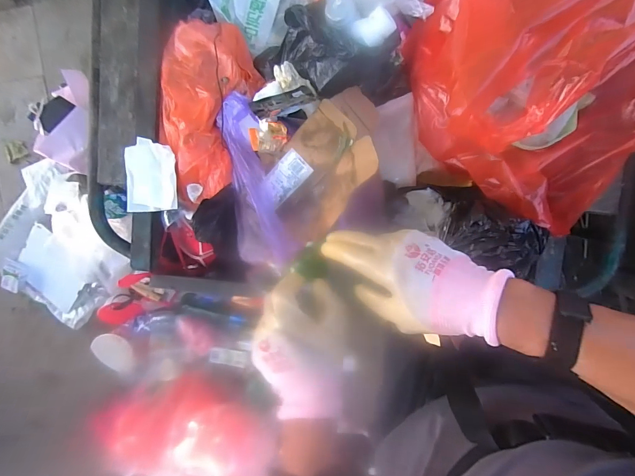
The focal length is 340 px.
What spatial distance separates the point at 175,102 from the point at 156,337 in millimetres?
1090

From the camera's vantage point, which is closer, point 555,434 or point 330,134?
point 555,434

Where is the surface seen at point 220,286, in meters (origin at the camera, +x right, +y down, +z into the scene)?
(-0.361, 0.177, 1.263)

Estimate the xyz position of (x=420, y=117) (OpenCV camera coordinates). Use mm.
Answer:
(161, -191, 530)

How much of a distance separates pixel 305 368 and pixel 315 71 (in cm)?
41.7

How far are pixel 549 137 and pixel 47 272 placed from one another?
169.6 cm

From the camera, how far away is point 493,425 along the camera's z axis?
336 millimetres

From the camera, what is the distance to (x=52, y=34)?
128.1 centimetres

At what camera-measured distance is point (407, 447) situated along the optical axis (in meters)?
0.475

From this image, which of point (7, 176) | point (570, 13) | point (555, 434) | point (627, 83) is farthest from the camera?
point (7, 176)

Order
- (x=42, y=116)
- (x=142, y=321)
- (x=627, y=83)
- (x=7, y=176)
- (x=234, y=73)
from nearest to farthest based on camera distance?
(x=627, y=83)
(x=234, y=73)
(x=42, y=116)
(x=142, y=321)
(x=7, y=176)

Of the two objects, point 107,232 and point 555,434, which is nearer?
point 555,434

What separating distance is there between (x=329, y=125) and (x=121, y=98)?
1.227ft

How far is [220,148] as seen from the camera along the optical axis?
56.3 cm

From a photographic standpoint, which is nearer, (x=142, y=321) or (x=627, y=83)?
(x=627, y=83)

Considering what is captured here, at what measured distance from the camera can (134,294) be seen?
1298mm

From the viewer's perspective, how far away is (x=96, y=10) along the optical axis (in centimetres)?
55.5

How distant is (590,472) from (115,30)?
2.644ft

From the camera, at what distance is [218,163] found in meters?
0.571

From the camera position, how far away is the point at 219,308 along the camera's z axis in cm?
131.3

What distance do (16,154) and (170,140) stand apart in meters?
1.290

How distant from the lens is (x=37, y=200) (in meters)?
1.306

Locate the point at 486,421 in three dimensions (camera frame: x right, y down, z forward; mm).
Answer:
(162, 177, 343)
